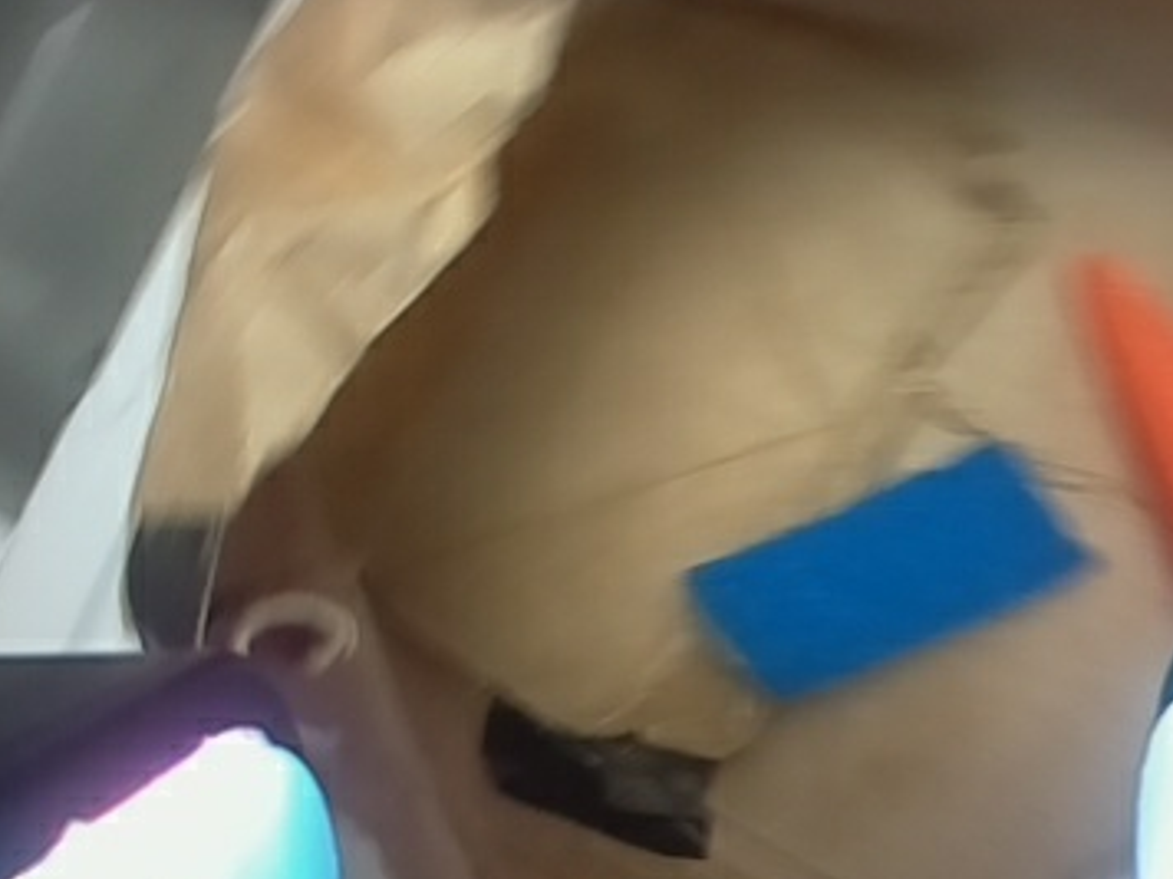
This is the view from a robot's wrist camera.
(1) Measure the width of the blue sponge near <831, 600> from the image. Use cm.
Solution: Close to 2.6 centimetres.
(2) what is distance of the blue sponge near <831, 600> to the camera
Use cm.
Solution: I'd say 17.9 centimetres.
